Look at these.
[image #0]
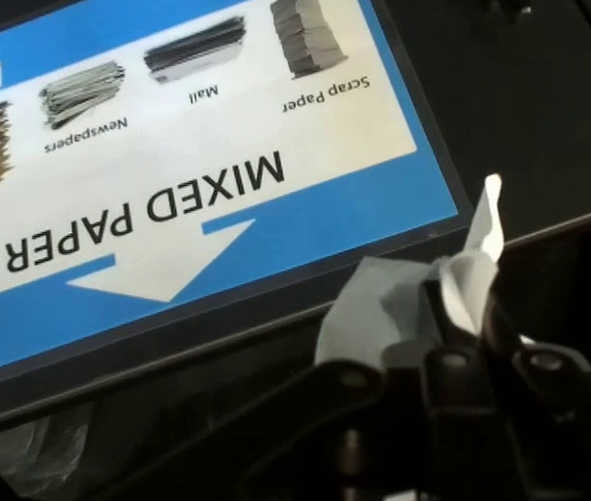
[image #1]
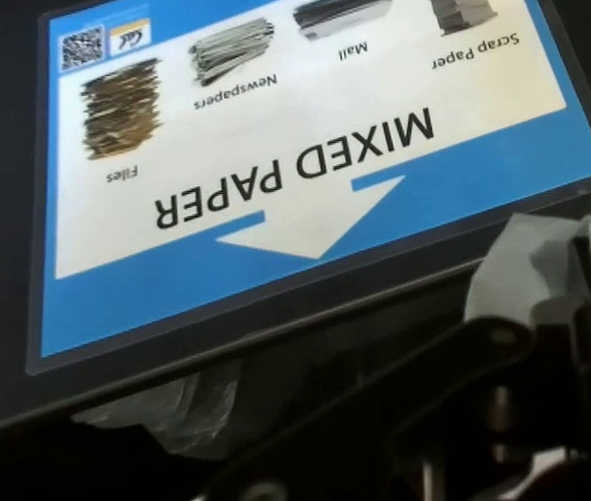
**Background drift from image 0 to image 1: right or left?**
Right

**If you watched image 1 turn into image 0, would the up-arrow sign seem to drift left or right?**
Left

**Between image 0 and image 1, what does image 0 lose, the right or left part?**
Left

